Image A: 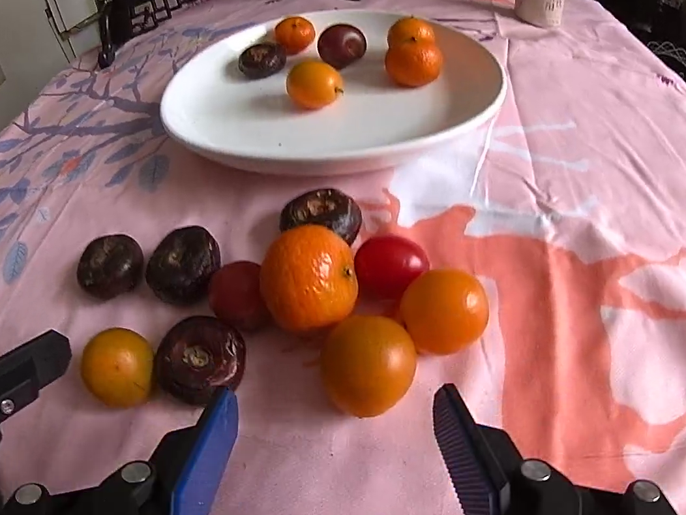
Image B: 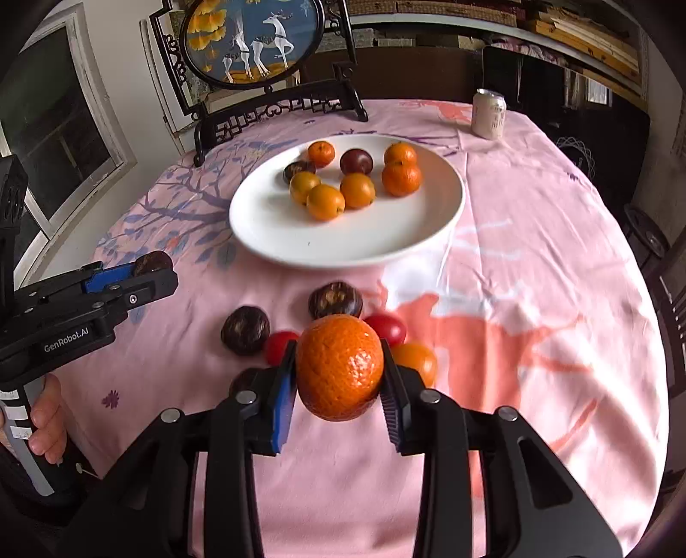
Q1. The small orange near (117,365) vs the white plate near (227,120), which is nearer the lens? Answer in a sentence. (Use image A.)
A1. Between the small orange near (117,365) and the white plate near (227,120), the one more in the foreground is the small orange.

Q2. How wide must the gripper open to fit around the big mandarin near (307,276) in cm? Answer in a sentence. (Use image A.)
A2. The physical width of the big mandarin near (307,276) comes out to 3.9 cm.

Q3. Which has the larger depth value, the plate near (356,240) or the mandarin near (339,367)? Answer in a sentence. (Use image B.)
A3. Ranking the plate near (356,240) and the mandarin near (339,367) by depth, the farther comes out as the plate.

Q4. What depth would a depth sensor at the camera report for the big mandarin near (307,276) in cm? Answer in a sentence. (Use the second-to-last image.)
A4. Relative to the camera, the big mandarin near (307,276) sits at a depth of 15.3 cm.

